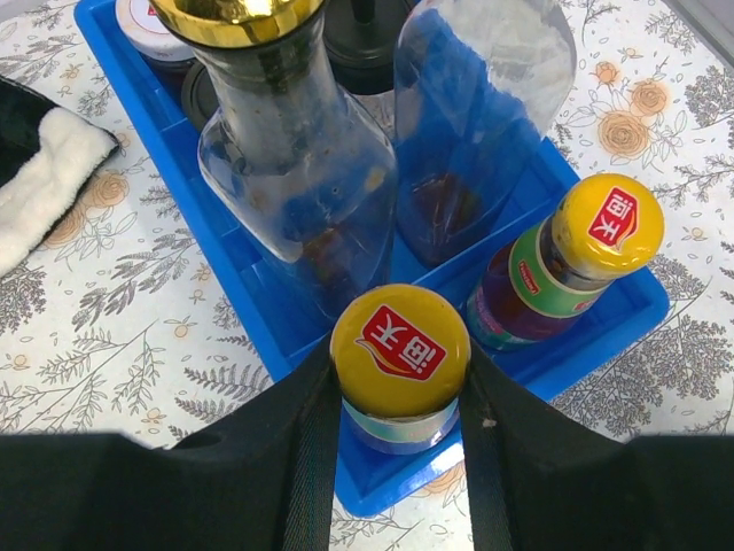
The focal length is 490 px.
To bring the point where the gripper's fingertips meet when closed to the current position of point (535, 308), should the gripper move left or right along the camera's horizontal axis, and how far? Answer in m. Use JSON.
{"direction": "right", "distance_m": 0.059}

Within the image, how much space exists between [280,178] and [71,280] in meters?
0.29

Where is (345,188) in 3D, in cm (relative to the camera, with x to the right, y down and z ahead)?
(-0.6, -2.6, 14.9)

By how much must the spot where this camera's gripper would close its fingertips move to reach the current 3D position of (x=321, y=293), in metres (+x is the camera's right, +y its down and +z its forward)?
(-0.030, -0.013, 0.062)

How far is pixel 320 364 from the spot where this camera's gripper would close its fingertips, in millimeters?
39

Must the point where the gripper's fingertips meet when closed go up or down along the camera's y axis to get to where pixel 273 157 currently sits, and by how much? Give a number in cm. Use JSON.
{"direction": "up", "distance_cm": 5.2}

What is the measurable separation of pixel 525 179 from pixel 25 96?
36.8cm

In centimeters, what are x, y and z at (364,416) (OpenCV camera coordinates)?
(0.0, 3.3, 11.8)

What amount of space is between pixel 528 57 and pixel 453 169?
5.6cm

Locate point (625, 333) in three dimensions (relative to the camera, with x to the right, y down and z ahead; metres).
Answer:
(0.134, 0.030, 0.244)

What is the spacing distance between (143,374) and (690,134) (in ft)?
1.43

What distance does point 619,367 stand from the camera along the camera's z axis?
32.0cm

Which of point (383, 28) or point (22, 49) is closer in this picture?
point (383, 28)

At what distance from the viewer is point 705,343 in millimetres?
320

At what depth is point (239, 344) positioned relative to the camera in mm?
341

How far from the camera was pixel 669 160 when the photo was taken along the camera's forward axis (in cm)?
35.6

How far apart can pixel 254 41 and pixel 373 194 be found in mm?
73

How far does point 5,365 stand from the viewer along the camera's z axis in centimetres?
34.8

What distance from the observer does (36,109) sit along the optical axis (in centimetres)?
38.4

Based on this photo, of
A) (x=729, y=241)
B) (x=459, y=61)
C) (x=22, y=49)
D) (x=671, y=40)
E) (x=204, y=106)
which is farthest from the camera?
(x=22, y=49)

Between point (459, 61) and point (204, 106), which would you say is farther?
point (204, 106)

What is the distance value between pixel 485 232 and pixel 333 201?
174mm

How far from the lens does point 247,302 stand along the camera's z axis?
0.26m

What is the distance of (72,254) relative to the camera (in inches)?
14.41

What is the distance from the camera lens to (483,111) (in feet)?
0.55

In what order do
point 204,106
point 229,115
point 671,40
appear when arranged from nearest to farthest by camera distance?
1. point 229,115
2. point 204,106
3. point 671,40

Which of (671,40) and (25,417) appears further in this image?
(671,40)
